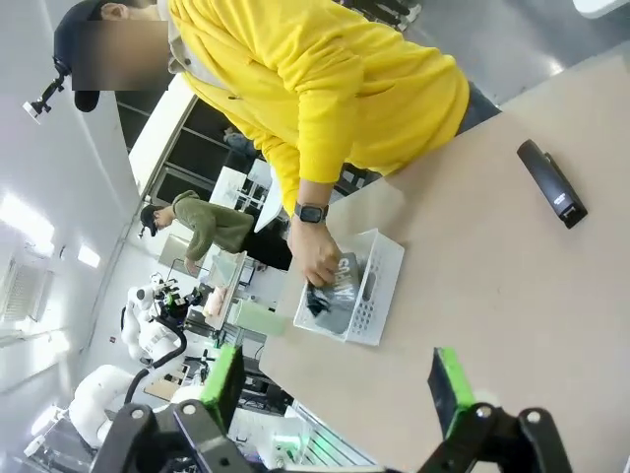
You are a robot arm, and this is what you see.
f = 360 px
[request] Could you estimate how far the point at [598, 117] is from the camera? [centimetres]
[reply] 33.3 cm
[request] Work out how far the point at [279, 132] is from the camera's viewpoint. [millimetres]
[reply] 781 mm
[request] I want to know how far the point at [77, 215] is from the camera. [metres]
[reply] 3.108 m
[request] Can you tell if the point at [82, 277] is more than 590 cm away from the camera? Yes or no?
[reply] No
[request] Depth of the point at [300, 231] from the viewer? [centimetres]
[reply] 66.9 cm
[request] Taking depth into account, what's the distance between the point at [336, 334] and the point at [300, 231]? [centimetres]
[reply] 20.4 cm
